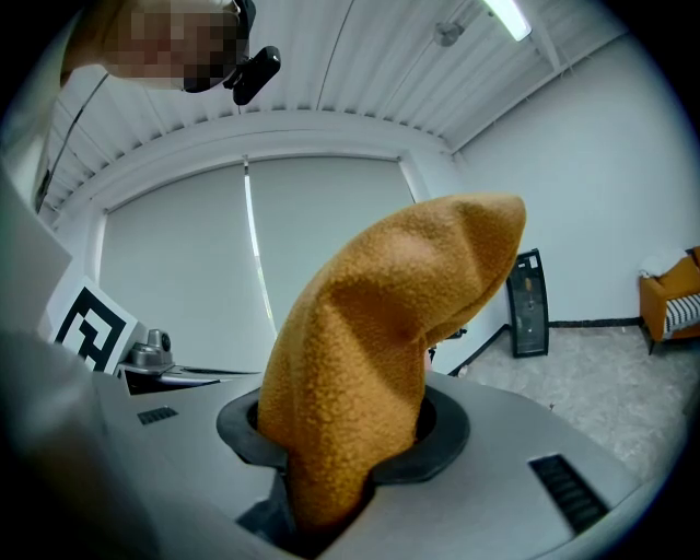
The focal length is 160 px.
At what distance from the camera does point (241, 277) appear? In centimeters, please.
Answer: 110.4 cm.
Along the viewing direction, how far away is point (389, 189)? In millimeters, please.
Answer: 1610 mm.
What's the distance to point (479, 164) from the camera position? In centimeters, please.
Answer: 156.0 cm.
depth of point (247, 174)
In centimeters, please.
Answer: 116.6 cm.
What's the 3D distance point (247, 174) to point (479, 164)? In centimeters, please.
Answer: 269.6 cm.
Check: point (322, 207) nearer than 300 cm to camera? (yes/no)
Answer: Yes.
